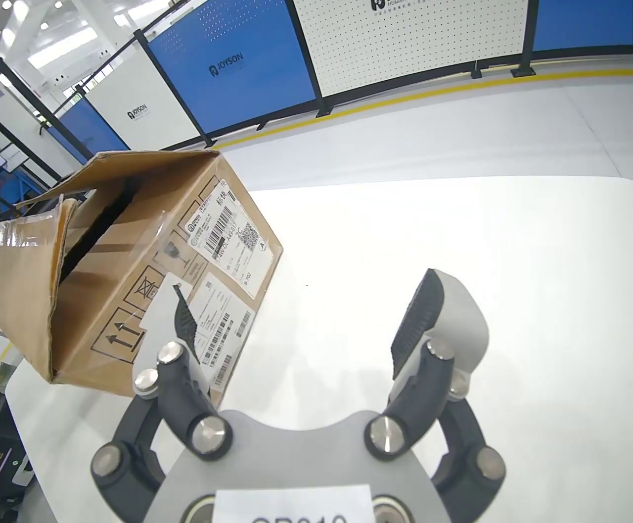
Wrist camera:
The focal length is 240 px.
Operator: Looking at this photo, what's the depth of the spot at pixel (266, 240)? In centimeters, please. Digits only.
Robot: 32.4
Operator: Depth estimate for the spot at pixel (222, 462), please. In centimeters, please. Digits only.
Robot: 5.3
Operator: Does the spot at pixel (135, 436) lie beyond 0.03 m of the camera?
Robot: Yes
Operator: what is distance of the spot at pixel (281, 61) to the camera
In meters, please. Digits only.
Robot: 1.936
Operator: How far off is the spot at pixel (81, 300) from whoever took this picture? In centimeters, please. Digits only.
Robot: 18.0
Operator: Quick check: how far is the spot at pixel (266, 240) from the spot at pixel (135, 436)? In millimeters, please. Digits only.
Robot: 267
